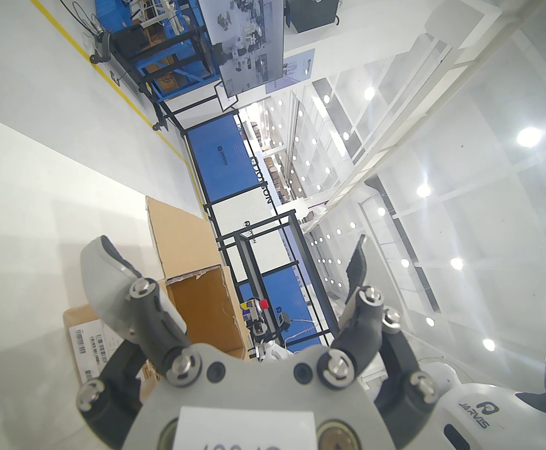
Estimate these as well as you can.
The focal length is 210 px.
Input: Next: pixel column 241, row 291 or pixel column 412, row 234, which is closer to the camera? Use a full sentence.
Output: In this photo, of pixel column 241, row 291 and pixel column 412, row 234, the one closer to the camera is pixel column 241, row 291.
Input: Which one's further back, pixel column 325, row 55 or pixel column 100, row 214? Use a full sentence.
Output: Comparing pixel column 325, row 55 with pixel column 100, row 214, the object at greater depth is pixel column 325, row 55.
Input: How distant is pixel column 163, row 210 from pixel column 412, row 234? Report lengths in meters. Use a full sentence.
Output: The 3D distance between pixel column 412, row 234 and pixel column 163, row 210 comes to 5.77 metres.
